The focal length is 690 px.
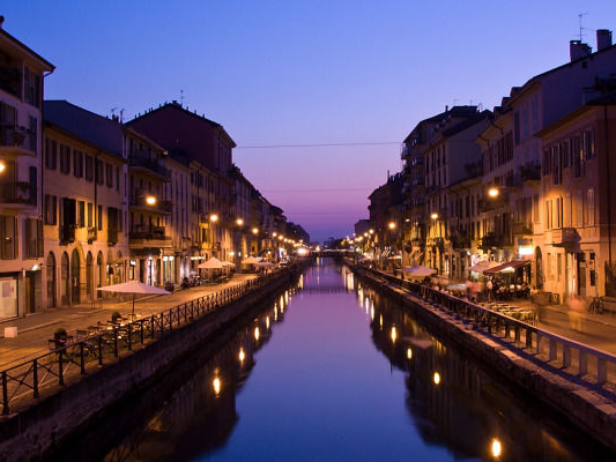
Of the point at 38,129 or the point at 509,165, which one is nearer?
the point at 38,129

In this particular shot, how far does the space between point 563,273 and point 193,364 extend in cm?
2045

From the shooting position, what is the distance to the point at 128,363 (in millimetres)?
19291

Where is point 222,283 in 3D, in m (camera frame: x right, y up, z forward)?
(-7.66, -4.71, 62.18)

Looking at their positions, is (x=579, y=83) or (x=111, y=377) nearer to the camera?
(x=111, y=377)

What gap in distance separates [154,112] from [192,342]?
5209 centimetres

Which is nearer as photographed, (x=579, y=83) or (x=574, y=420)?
(x=574, y=420)

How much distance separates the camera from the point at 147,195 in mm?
44745

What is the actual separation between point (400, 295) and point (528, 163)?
51.8 feet

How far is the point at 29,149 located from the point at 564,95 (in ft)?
92.1

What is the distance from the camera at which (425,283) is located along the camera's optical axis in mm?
53688

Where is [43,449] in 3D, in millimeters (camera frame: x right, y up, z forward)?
(-5052, -4182, 13300)

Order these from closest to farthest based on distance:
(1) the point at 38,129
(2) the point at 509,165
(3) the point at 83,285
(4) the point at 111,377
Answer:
(4) the point at 111,377 → (1) the point at 38,129 → (3) the point at 83,285 → (2) the point at 509,165

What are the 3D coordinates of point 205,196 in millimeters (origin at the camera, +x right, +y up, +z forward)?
(-11039, 3659, 74540)

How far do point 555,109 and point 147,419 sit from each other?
29733mm

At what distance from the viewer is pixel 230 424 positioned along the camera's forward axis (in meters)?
18.8

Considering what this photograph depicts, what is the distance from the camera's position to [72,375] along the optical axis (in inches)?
625

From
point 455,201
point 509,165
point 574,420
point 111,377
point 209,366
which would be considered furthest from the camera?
point 455,201

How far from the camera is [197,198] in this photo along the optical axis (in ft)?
229

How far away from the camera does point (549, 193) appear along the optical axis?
3862 cm

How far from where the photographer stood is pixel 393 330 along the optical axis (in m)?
39.3

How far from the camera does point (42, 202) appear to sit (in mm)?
33121

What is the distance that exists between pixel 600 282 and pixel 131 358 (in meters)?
22.1
